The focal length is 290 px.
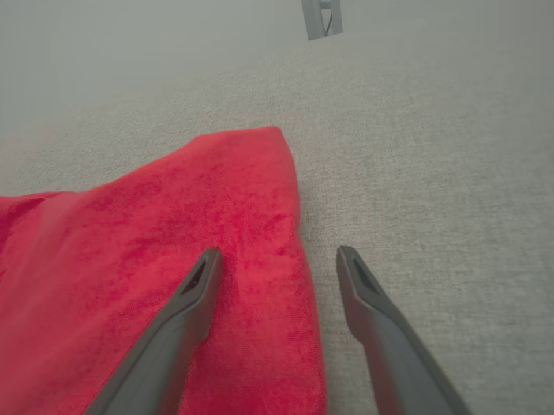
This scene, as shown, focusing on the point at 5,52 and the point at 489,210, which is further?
the point at 5,52

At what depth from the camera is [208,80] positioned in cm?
29.4

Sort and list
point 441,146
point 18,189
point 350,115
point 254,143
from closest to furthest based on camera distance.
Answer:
1. point 254,143
2. point 441,146
3. point 350,115
4. point 18,189

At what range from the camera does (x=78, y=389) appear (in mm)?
90

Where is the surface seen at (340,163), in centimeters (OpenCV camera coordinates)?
(3.3, -2.3, 14.7)

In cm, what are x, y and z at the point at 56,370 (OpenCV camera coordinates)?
(-7.5, 5.5, 9.3)

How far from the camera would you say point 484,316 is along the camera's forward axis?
0.086 m

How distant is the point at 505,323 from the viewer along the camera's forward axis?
3.30 inches

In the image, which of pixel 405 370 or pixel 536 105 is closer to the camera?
pixel 405 370

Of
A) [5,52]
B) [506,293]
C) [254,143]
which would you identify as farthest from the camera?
[5,52]

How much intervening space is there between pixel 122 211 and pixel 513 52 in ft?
0.845

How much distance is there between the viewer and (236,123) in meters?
0.213

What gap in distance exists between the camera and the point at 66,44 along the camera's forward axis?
2.091 ft

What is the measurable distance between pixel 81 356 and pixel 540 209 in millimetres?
170

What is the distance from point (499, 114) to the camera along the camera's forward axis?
0.468 feet

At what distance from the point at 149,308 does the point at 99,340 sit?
0.062 ft

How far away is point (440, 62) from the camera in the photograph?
0.198 metres

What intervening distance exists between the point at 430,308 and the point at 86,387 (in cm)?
11.5

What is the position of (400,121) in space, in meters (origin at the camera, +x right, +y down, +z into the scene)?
(0.069, -0.048, 0.159)

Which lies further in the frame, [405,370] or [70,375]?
[70,375]

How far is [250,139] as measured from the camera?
116 millimetres

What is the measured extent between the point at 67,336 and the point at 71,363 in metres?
0.012

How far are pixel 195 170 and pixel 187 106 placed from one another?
17.5 centimetres
